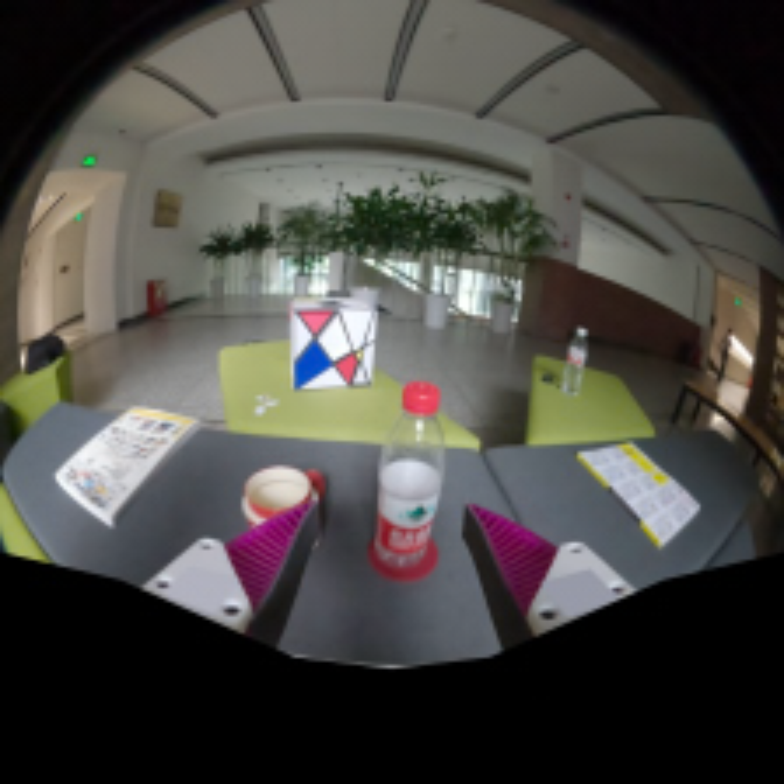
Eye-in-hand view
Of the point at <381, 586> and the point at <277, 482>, the point at <277, 482> is higher.
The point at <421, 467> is 0.166 m above the tabletop.
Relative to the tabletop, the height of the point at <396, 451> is 0.175 m.
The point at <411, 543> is 0.059 m above the tabletop.
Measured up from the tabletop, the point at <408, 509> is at 0.116 m.
